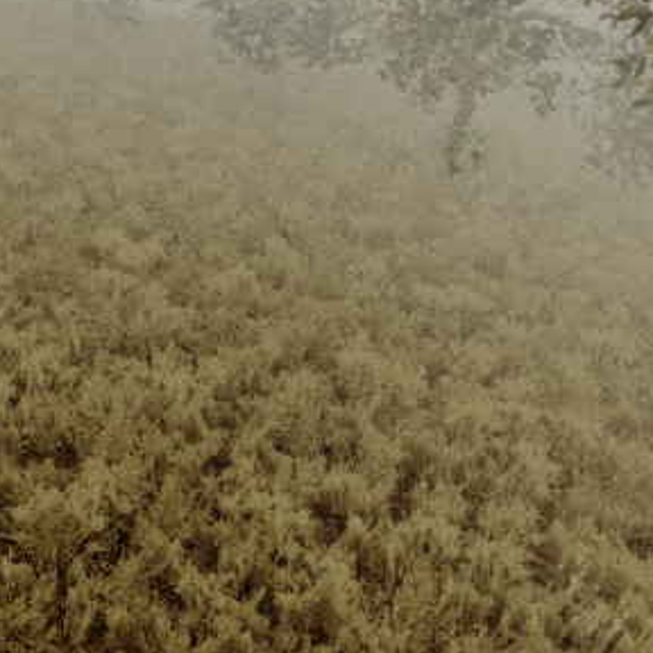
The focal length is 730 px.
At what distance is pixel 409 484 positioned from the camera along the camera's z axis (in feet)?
23.6

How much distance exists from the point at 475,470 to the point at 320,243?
4.69 m

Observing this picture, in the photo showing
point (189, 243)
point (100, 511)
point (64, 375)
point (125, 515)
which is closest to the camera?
point (100, 511)

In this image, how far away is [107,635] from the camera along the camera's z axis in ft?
16.6

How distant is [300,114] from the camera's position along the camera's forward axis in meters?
18.7

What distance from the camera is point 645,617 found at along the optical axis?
19.5ft

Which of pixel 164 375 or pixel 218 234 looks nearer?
pixel 164 375

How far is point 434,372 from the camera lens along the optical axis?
896cm

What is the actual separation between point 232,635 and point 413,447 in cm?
259

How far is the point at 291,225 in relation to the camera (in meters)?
11.5

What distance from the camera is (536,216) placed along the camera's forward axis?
551 inches

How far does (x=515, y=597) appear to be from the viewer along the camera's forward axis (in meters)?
5.91

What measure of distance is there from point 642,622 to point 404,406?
261 centimetres

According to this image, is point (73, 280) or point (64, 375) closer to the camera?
point (64, 375)

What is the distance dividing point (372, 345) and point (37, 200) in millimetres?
5290

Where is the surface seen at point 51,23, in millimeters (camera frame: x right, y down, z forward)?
(-9367, -10268, 22899)

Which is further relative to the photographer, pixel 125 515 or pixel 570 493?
pixel 570 493

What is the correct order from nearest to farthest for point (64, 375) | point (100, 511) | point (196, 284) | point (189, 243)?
point (100, 511)
point (64, 375)
point (196, 284)
point (189, 243)

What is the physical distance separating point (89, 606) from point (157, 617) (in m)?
0.43

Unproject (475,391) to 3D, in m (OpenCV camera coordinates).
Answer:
(1.57, 0.61, 8.04)

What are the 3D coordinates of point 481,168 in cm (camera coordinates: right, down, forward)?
(366, -377, 1676)

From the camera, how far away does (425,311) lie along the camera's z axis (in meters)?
9.77

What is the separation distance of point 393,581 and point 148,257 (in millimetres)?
4869
